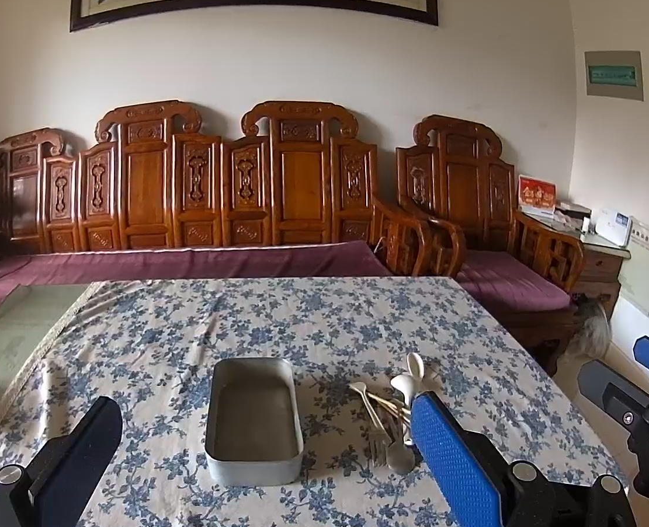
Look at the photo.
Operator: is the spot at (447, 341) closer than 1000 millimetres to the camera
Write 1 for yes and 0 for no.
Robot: 1
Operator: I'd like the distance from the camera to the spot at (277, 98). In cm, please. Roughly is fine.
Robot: The spot at (277, 98) sits about 153 centimetres away.
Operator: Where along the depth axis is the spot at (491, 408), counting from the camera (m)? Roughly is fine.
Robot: I'd say 0.55 metres.
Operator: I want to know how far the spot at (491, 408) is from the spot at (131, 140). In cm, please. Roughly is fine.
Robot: 168 centimetres or so.
